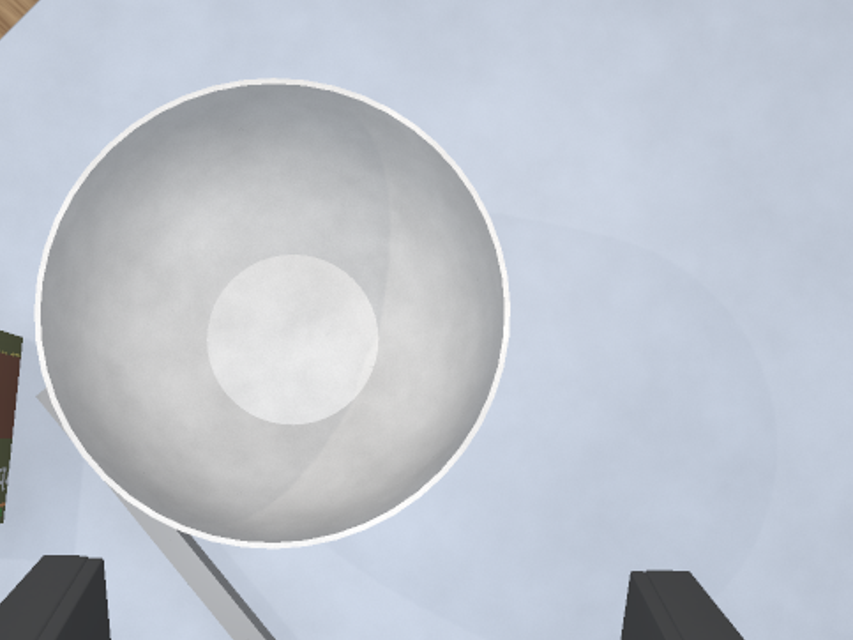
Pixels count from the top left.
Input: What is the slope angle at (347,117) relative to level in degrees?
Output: 85°
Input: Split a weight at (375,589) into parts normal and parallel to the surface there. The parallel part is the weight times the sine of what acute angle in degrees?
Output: 0°
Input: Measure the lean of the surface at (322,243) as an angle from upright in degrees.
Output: 51°
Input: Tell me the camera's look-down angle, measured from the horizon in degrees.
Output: 80°
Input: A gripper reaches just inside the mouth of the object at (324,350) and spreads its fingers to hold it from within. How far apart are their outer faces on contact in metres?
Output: 0.18 meters
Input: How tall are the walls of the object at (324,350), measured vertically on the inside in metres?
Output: 0.10 meters
